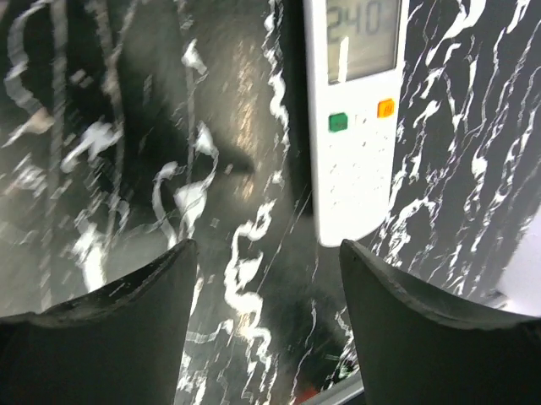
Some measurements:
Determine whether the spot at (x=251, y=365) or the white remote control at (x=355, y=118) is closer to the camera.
the white remote control at (x=355, y=118)

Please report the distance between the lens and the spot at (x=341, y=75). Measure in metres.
0.153 metres

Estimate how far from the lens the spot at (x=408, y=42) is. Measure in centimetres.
17.4 centimetres

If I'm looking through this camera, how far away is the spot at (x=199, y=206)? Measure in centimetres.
15.8 centimetres

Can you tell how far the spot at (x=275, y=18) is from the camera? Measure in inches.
5.3 inches

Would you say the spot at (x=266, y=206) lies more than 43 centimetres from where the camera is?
no

